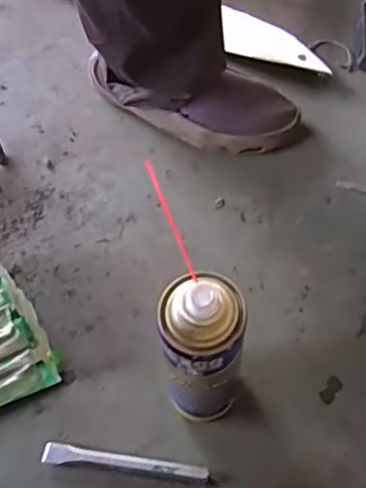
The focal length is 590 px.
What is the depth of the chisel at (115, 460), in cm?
53.7
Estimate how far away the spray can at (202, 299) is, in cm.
49.2
